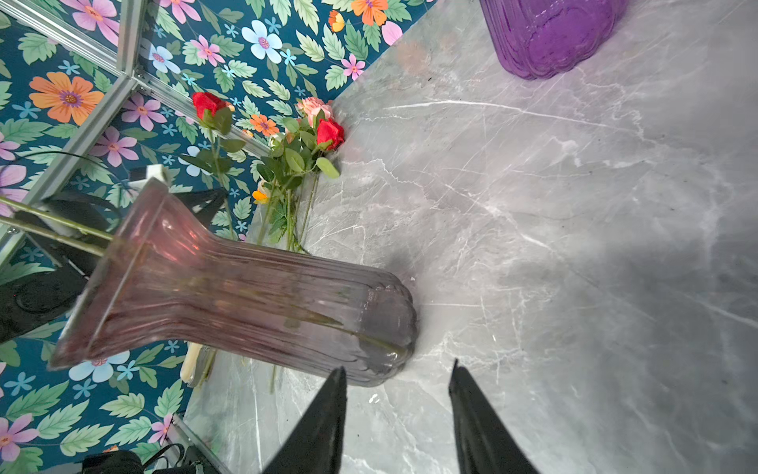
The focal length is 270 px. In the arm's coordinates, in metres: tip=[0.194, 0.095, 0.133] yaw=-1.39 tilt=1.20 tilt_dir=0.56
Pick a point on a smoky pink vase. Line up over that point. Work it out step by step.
Smoky pink vase: pixel (246, 287)
Going straight down, the gripper lands at: (526, 400)
Offset right in the picture ~ -0.104 m
Offset up in the picture ~ 0.054 m
Picture right, in the arm's axes = (cos(yaw), sin(yaw)) = (cos(-1.39), sin(-1.39)) = (0.180, -0.984)
Picture up, in the arm's axes = (-sin(yaw), cos(yaw)) = (0.984, 0.180)
Move = offset right * picture right + offset up * picture up = -0.104 * (0.180, -0.984) + 0.054 * (0.984, 0.180) = (0.034, 0.112) m
Goal = tip + move = (0.194, 0.095) + (0.034, 0.112) = (0.228, 0.207) m
Distance to move = sqrt(0.034**2 + 0.112**2) = 0.117 m
Lined up to begin with (within 0.02 m)? 0.117 >= 0.02, so no
